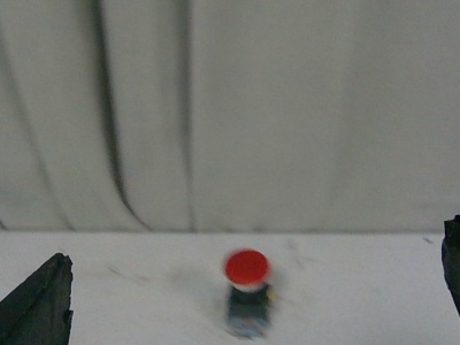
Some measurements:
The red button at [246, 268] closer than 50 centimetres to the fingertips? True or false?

True.

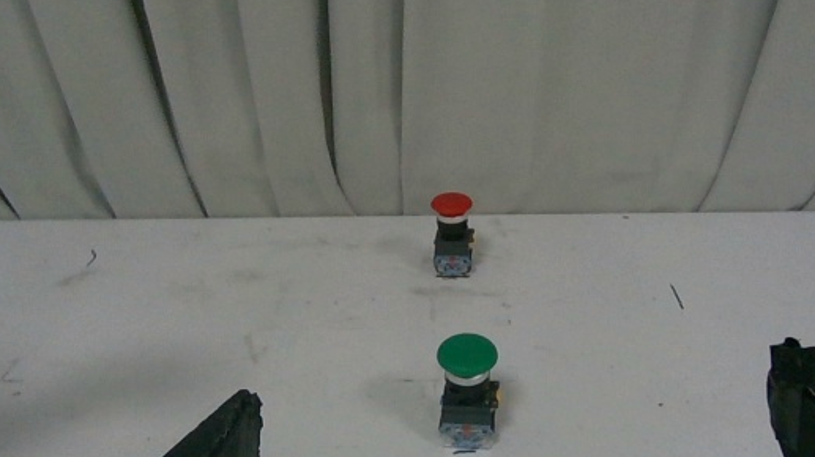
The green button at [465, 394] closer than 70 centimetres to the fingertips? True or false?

True.

